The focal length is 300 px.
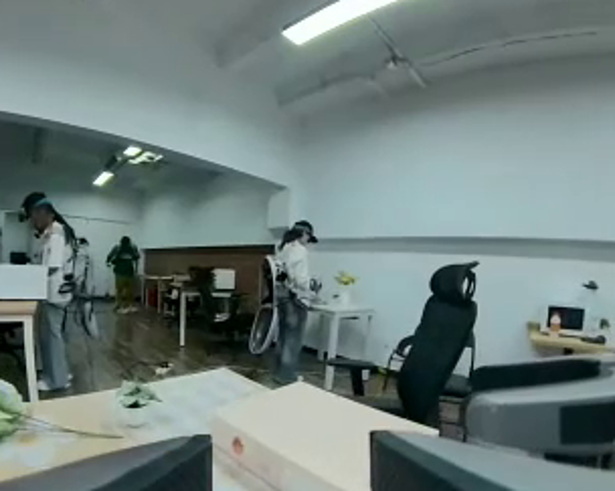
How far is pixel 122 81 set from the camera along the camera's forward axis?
7.419ft

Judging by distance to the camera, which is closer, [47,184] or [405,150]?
[405,150]

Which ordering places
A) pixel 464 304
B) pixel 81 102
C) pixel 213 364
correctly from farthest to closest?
1. pixel 213 364
2. pixel 81 102
3. pixel 464 304

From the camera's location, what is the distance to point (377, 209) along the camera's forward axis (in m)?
3.119

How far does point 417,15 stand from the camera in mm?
2268

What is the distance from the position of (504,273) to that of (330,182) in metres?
2.031

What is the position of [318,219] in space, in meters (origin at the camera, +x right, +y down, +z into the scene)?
(0.131, -0.307, 3.570)

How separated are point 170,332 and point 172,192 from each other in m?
2.990

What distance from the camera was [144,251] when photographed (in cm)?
606.3

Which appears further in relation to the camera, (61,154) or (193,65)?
(61,154)

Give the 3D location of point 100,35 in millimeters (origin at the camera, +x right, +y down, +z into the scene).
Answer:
(-1717, -1861, 2069)

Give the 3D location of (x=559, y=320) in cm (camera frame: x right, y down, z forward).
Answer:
(176.3, 47.0, 177.3)

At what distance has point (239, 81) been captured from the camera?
319.5 centimetres

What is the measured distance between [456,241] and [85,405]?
2.852m

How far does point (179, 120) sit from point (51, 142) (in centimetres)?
374.5

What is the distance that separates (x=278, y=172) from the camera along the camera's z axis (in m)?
3.599

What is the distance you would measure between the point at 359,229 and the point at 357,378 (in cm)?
200.6

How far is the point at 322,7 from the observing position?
1824 mm

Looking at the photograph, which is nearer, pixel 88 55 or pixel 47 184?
pixel 88 55

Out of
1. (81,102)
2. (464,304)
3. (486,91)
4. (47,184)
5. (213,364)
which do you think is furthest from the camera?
(47,184)

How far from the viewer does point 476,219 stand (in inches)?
98.69

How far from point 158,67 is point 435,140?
8.730 ft

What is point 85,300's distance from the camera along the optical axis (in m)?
2.089
